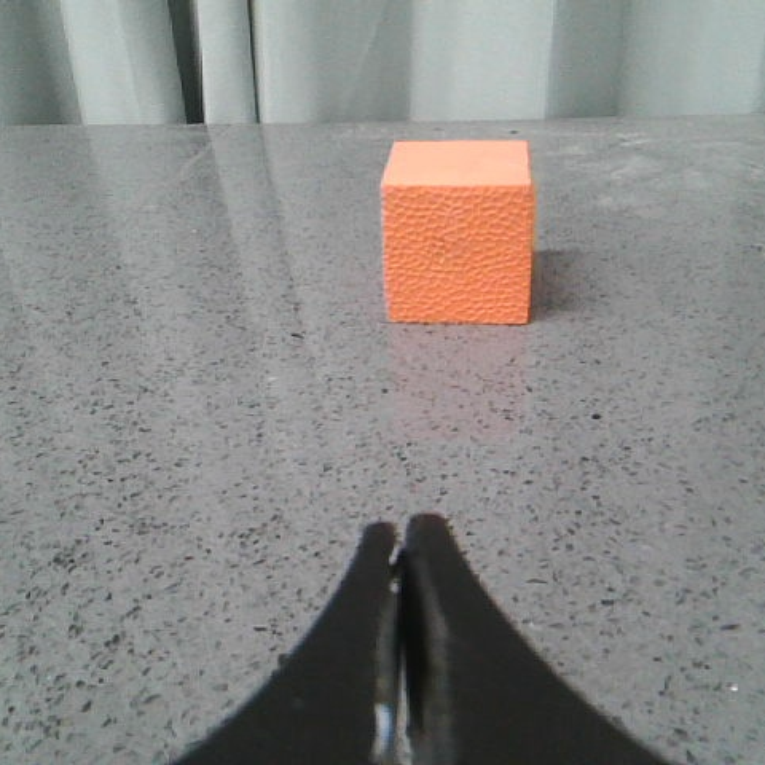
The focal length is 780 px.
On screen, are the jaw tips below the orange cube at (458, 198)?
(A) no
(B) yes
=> B
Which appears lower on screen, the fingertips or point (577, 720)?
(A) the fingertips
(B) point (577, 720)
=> B
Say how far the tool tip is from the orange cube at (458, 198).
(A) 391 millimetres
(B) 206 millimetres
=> B
